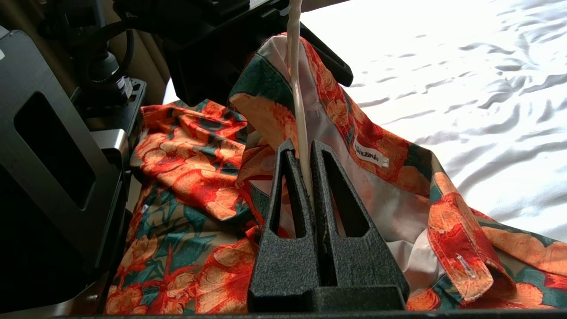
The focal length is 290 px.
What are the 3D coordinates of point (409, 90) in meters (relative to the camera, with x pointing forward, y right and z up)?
(0.484, 0.216, 0.119)

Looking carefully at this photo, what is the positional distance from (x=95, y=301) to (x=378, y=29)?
0.75 metres

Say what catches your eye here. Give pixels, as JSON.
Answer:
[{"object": "cream hanger", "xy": [297, 88]}]

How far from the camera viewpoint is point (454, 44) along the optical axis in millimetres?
568

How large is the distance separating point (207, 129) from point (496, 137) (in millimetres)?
423

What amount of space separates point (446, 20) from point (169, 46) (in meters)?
0.69

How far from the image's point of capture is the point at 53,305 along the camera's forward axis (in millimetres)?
310

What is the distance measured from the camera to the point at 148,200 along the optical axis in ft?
1.30

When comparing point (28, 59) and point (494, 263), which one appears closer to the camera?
point (494, 263)

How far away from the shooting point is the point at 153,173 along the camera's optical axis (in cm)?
42.5

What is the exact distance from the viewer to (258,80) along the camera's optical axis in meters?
0.15

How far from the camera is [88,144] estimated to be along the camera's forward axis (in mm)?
381

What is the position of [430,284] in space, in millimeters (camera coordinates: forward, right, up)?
(227, 119, -101)

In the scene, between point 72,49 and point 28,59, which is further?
point 72,49

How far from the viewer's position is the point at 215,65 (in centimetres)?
19.7

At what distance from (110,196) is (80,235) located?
0.10 metres

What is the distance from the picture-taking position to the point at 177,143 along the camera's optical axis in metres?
0.46

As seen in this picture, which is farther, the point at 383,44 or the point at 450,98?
the point at 383,44
